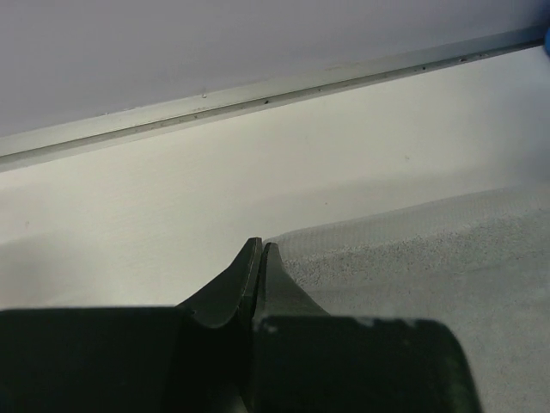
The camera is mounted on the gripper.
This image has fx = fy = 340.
1. distance camera the spot at pixel (70, 157)
A. 52 inches
B. 25 inches
C. 6 inches
D. 12 inches
D.
2. How far is the spot at pixel (184, 68) from me, looking through this camera?
A. 26 inches
B. 13 inches
B.
3. Is it the spot at pixel (498, 188) or the spot at pixel (231, 401) that's farther from the camera?
A. the spot at pixel (498, 188)
B. the spot at pixel (231, 401)
A.
4. How far is the spot at pixel (231, 401) located from the spot at pixel (212, 175)?
A. 18 inches
B. 10 inches
C. 57 inches
D. 32 inches
B.
5. What's the depth to the spot at pixel (181, 86)?
A. 9 inches
B. 4 inches
C. 6 inches
D. 13 inches
D.
6. Determine whether the spot at pixel (212, 175) is positioned at a distance of less than 30 inches from the camera.
A. No
B. Yes
B.
